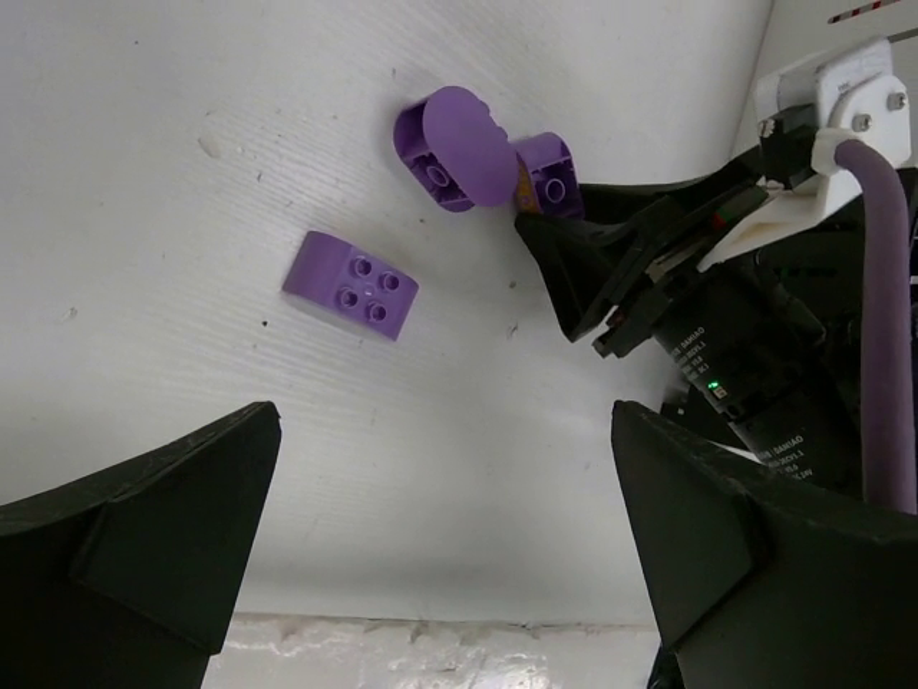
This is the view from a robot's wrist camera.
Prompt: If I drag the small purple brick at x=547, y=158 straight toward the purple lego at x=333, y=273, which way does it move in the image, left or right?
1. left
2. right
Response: 1

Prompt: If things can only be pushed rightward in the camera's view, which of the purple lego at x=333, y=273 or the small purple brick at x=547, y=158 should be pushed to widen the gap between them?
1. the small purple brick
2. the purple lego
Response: 1

